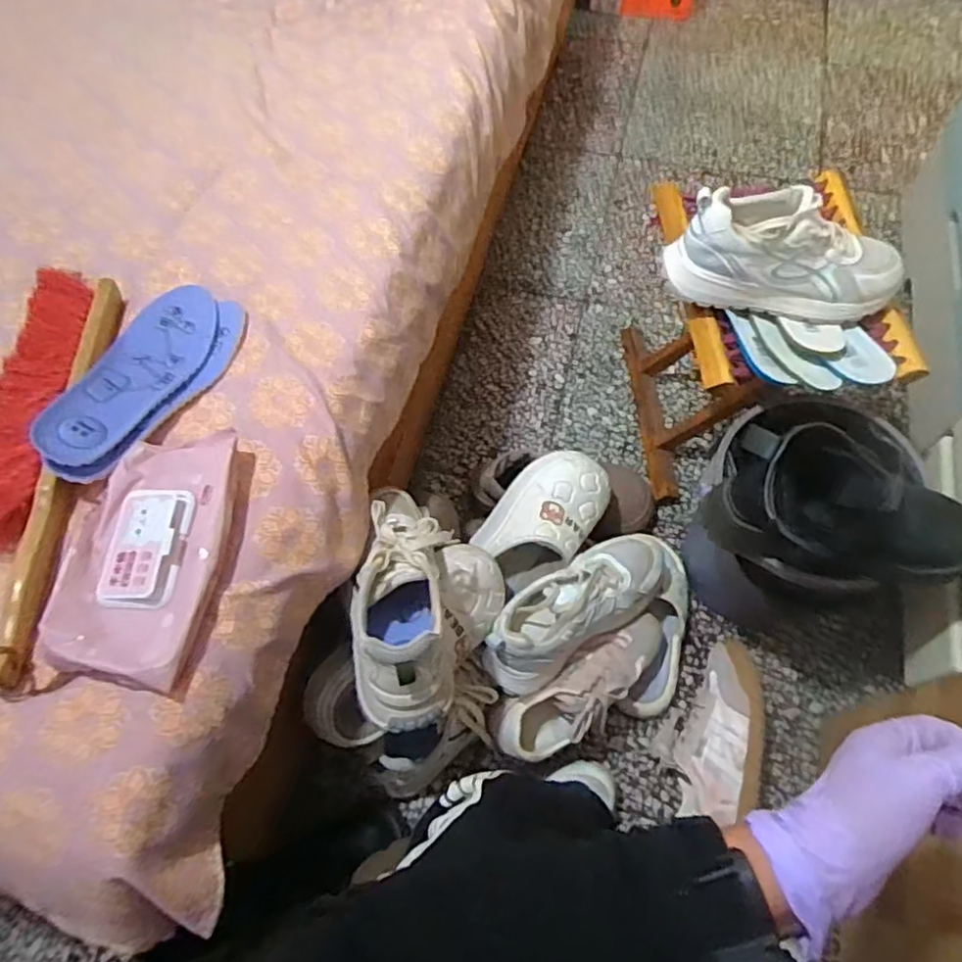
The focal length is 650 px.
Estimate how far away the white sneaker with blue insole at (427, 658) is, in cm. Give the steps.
Edge pixels: (396, 490), (407, 730)
Physical span across the view ~ 23.1 cm
Span in the image = sqrt((407 - 396)**2 + (730 - 490)**2) = 240 px
Depth = focal length * physical span / span in the image = 650 * 23.1 / 240 = 62.6 cm
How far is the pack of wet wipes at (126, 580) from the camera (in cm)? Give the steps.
Edge pixels: (219, 433), (132, 686)
Physical span across the view ~ 20.9 cm
Span in the image = sqrt((219 - 132)**2 + (686 - 433)**2) = 268 px
Depth = focal length * physical span / span in the image = 650 * 20.9 / 268 = 50.7 cm
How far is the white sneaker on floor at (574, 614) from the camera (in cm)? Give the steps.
Edge pixels: (488, 672), (657, 545)
Physical span across the view ~ 25.5 cm
Span in the image = sqrt((657 - 488)**2 + (672 - 545)**2) = 211 px
Depth = focal length * physical span / span in the image = 650 * 25.5 / 211 = 78.6 cm
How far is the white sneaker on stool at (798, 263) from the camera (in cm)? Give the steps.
Edge pixels: (662, 249), (903, 285)
Physical span across the view ~ 26.4 cm
Span in the image = sqrt((903 - 662)**2 + (285 - 249)**2) = 244 px
Depth = focal length * physical span / span in the image = 650 * 26.4 / 244 = 70.3 cm
